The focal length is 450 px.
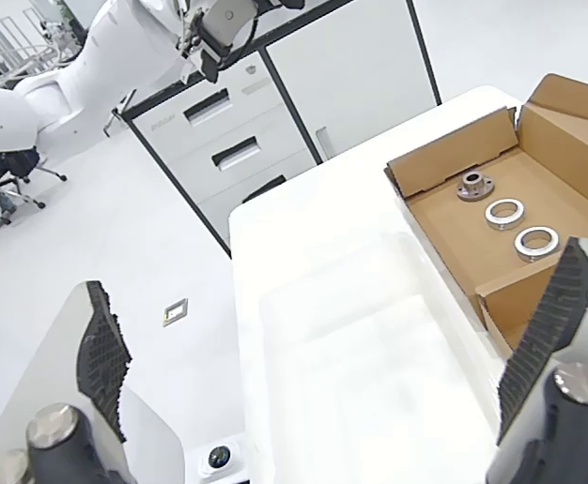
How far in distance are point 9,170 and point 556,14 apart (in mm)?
4130

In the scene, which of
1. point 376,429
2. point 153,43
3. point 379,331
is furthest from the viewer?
point 153,43

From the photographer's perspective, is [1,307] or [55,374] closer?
[55,374]

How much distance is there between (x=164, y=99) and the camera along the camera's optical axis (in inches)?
43.26

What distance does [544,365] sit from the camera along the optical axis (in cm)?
7.7

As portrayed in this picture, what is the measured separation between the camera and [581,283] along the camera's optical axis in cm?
8.3

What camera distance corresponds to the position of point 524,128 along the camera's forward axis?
2.173ft

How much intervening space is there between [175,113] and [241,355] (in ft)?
2.29

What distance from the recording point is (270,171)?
123.0cm

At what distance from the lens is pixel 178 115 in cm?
112.2

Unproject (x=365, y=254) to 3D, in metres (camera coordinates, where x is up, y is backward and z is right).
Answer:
(-0.020, -0.663, 0.098)

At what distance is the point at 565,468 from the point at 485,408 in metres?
0.40

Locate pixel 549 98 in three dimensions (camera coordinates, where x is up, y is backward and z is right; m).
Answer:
(0.222, -0.658, 0.385)

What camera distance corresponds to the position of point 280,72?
1.10m

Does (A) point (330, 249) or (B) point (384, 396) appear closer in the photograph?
(B) point (384, 396)

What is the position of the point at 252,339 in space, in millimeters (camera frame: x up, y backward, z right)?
(-140, -652, -66)

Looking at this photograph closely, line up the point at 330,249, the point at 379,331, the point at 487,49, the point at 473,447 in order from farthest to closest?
the point at 487,49, the point at 330,249, the point at 379,331, the point at 473,447

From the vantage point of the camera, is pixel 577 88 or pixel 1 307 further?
pixel 1 307

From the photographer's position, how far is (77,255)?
2981 mm

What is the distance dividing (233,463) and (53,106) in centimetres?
68.7

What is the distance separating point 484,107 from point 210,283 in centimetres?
149.2

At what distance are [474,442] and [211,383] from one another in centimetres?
130.9

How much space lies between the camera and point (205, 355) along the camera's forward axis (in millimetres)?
1707
